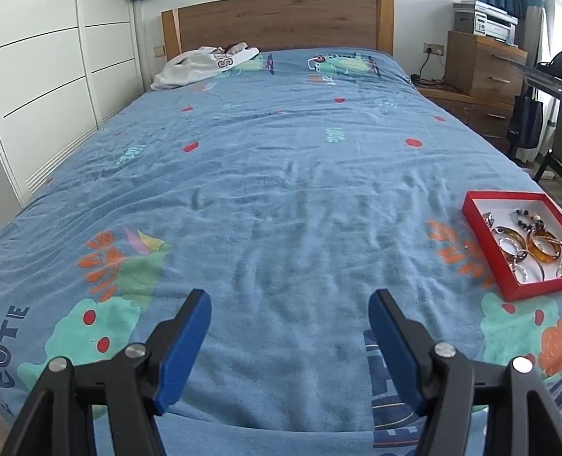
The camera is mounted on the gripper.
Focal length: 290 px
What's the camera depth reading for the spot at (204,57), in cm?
136.0 cm

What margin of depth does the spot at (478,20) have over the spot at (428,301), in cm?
84.7 cm

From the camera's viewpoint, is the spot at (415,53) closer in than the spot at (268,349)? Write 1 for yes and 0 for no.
0

